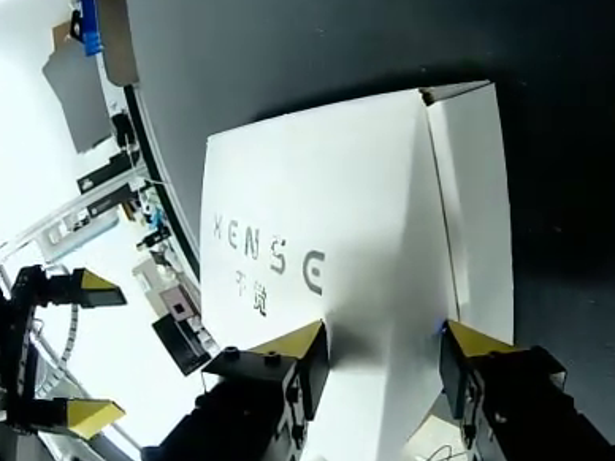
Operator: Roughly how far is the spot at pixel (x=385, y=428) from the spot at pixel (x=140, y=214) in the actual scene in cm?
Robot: 221.8 centimeters
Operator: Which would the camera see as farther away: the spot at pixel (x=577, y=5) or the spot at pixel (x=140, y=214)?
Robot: the spot at pixel (x=140, y=214)
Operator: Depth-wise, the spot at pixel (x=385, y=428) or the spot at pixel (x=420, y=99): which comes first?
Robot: the spot at pixel (x=420, y=99)
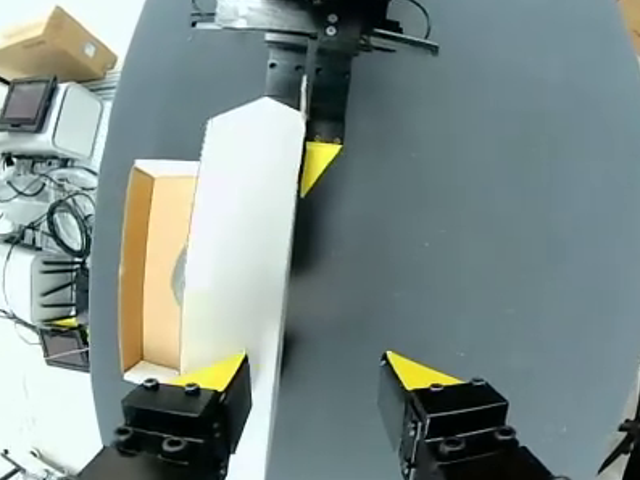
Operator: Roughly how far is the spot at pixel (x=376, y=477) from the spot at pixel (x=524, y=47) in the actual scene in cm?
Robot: 50.7 centimeters
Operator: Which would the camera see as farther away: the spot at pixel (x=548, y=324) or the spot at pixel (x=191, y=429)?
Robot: the spot at pixel (x=548, y=324)
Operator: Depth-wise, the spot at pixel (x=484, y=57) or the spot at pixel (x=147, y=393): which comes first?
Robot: the spot at pixel (x=147, y=393)
